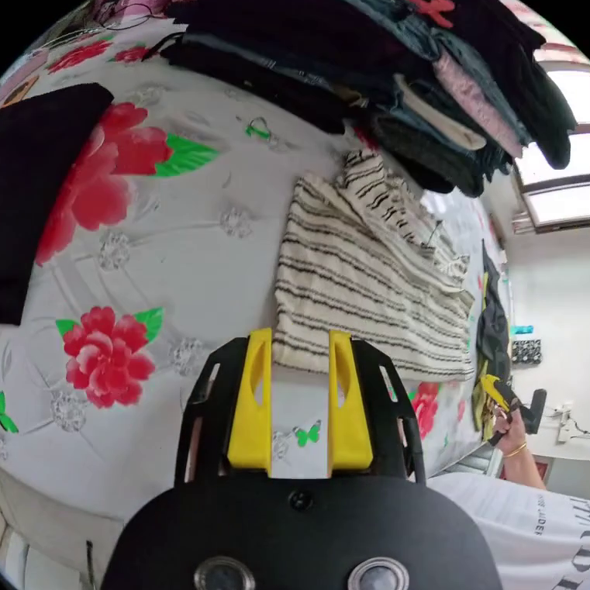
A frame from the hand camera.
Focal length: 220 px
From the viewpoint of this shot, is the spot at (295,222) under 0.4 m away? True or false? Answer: true
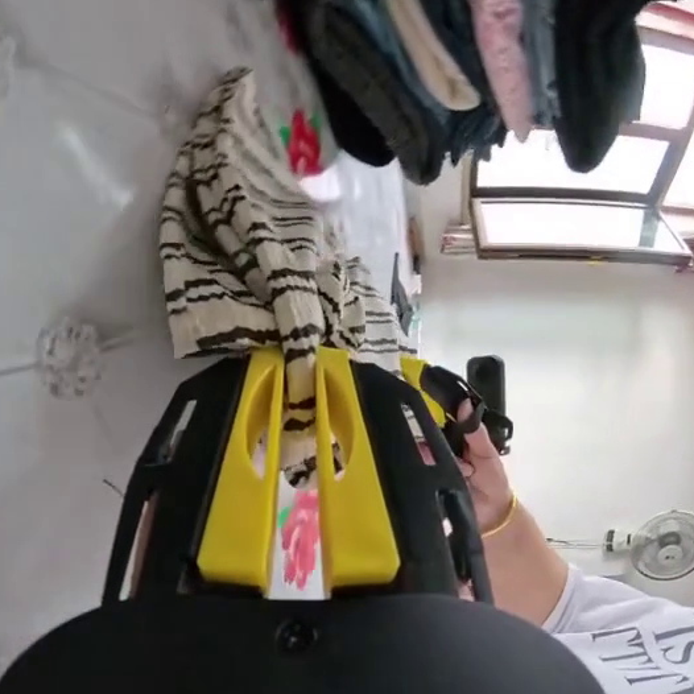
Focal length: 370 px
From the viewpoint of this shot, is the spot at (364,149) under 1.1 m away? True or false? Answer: true
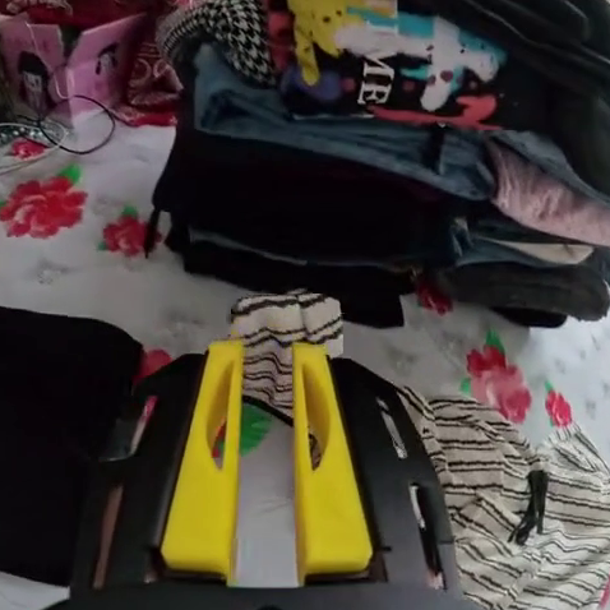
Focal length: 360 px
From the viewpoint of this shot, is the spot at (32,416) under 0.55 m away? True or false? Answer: true
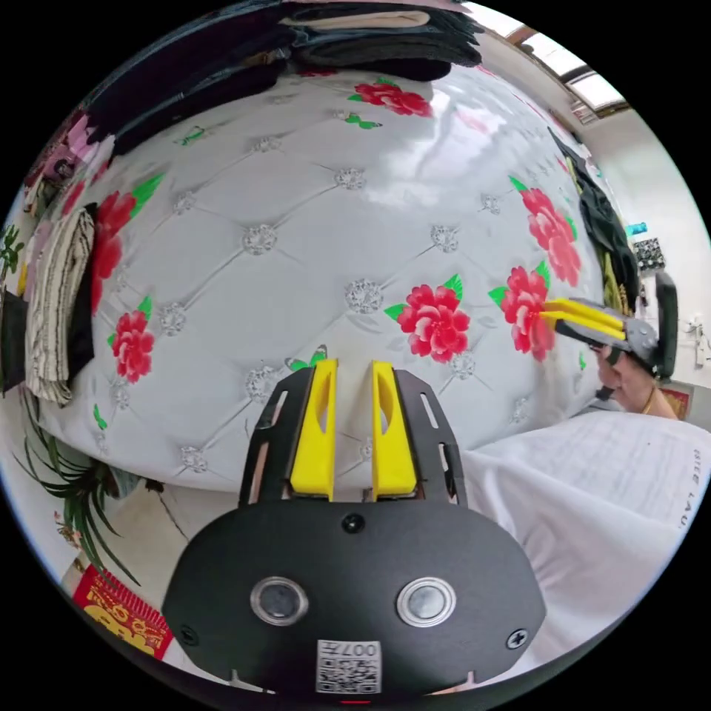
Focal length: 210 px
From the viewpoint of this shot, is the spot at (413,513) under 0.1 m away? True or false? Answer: true
